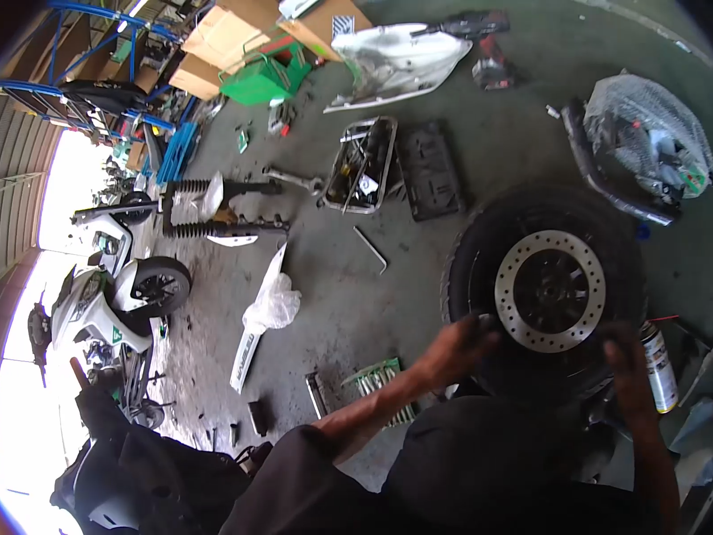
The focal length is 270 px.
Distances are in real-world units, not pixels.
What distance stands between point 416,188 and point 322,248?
1.135ft

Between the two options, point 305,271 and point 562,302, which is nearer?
point 562,302

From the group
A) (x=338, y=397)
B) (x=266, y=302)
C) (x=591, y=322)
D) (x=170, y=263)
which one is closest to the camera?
(x=591, y=322)

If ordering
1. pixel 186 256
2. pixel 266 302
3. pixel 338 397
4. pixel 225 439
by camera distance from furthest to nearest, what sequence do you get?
pixel 186 256 > pixel 225 439 > pixel 266 302 > pixel 338 397

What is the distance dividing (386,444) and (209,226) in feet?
2.562

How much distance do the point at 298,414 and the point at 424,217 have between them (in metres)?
0.738

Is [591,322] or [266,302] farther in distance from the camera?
[266,302]

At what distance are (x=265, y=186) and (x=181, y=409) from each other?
1.644 m

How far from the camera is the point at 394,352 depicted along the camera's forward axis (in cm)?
66.0

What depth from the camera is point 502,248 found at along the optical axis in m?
0.476

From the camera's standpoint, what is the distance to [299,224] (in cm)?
92.0

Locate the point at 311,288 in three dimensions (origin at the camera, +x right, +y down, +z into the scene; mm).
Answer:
(-144, 67, 859)

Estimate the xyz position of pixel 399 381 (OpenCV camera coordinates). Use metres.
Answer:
(0.054, 0.145, 0.325)

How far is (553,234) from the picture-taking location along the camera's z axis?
0.401 metres

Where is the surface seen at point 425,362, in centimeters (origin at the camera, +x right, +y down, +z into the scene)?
(8.9, 12.2, 32.8)

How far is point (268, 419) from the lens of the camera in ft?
2.937

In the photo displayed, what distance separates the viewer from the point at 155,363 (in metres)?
1.849

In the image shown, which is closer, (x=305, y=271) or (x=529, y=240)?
(x=529, y=240)

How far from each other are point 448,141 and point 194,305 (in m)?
1.491

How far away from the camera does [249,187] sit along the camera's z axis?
3.173ft

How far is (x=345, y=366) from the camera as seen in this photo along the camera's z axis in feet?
2.437

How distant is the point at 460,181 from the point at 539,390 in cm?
50.1

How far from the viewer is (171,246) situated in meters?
1.810
